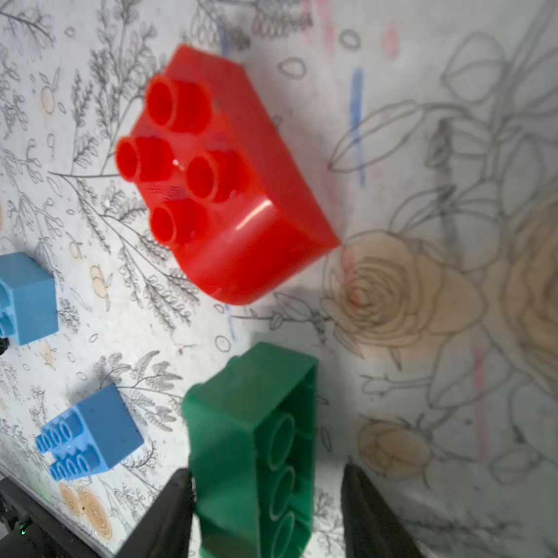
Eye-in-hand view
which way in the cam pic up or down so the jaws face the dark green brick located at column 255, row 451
up
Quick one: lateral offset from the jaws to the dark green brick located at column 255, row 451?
left 0.3 cm
